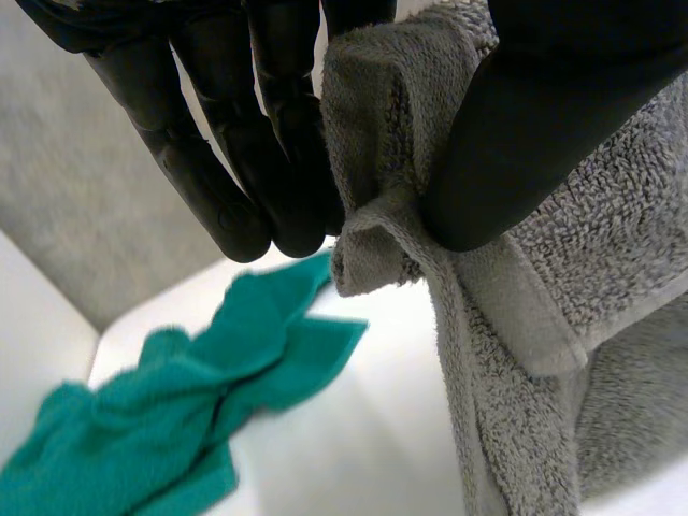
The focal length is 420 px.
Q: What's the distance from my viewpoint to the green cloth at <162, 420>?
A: 11.9 inches.
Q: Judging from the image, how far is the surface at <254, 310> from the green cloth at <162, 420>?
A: 5.1 inches.
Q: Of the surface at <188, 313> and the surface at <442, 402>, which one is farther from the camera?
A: The surface at <188, 313>.
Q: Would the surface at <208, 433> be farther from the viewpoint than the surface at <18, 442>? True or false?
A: False.
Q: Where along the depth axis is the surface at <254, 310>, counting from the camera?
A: 15.8 inches.
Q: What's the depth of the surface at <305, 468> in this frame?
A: 11.6 inches.
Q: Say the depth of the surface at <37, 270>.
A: 22.2 inches.
